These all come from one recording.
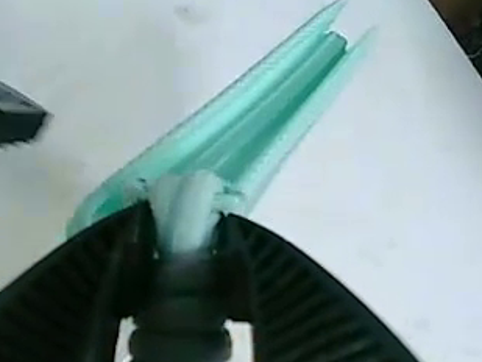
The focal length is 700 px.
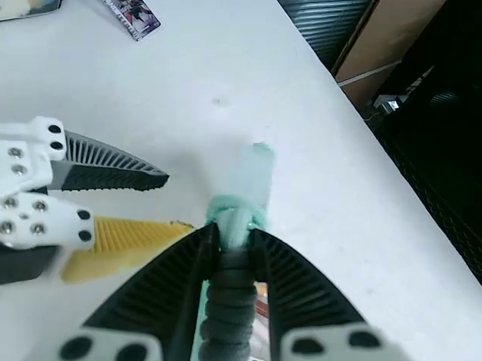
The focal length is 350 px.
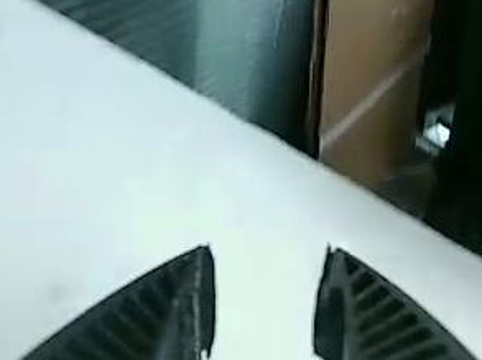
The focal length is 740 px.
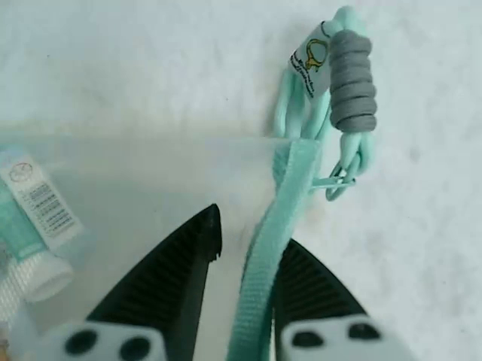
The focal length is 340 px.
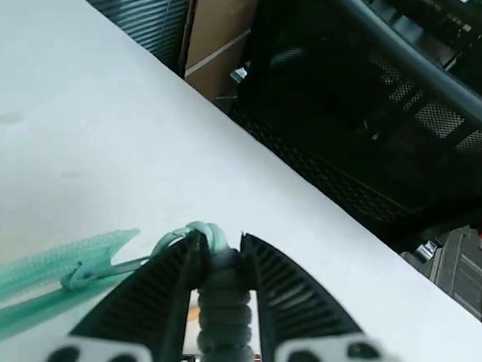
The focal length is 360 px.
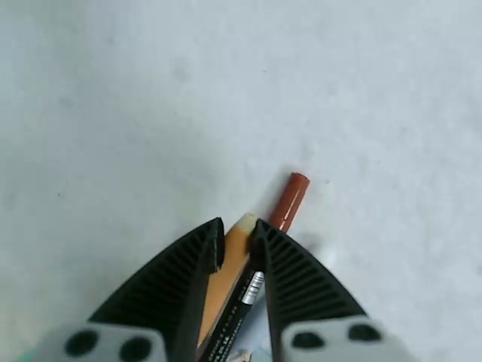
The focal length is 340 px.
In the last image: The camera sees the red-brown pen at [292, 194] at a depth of 168 mm.
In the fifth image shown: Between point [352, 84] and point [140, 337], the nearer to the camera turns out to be point [140, 337].
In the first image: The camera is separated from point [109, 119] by 407 mm.
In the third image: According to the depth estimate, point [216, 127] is 581 mm from the camera.
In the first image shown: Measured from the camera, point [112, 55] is 426 mm away.
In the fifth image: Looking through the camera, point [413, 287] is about 454 mm away.
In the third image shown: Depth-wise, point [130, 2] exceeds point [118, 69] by 344 mm.
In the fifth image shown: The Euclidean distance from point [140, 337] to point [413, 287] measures 450 mm.
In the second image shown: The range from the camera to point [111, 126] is 392 mm.
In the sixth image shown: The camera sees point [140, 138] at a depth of 179 mm.
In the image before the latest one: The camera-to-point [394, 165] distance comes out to 546 mm.
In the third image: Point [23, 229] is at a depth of 483 mm.
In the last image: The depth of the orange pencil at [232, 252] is 135 mm.
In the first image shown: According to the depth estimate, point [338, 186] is 451 mm from the camera.
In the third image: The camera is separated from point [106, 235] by 485 mm.
